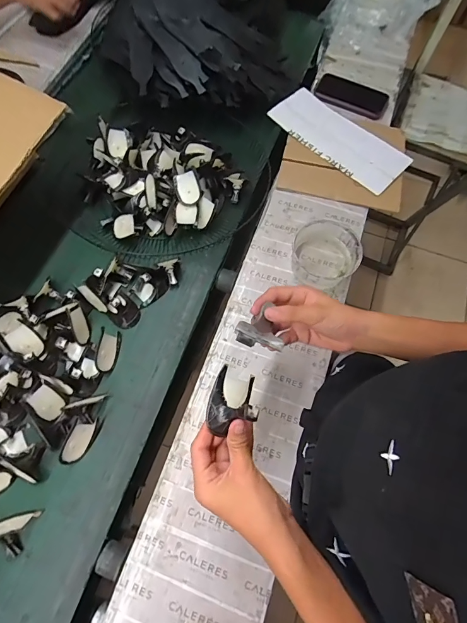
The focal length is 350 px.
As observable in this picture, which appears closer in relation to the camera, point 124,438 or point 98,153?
point 124,438

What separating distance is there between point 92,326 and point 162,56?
578 millimetres

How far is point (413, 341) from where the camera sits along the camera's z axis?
0.428m

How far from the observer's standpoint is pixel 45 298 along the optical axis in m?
0.625

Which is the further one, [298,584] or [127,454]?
[127,454]

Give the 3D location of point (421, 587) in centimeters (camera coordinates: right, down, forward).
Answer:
(12.1, 17.7, 23.2)

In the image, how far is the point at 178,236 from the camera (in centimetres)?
69.2

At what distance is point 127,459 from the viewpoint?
54.8 cm

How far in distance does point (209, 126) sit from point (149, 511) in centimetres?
73.0

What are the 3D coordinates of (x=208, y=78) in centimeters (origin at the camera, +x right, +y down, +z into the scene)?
(-5.3, -49.0, 73.9)

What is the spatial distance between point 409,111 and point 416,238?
694 mm

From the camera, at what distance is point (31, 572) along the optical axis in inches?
19.35

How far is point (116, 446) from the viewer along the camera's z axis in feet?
1.812

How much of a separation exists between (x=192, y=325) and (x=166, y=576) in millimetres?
364

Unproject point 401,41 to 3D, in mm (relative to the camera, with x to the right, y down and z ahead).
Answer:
(418, -674, 879)

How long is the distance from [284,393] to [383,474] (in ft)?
0.880

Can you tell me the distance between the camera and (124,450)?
55.1cm

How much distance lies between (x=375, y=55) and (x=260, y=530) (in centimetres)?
104.7

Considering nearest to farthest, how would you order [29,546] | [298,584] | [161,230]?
[298,584]
[29,546]
[161,230]

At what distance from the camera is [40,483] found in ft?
1.755

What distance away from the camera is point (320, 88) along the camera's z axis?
803 millimetres

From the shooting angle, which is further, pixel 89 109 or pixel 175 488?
pixel 89 109

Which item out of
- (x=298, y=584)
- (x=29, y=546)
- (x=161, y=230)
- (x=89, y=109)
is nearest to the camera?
(x=298, y=584)
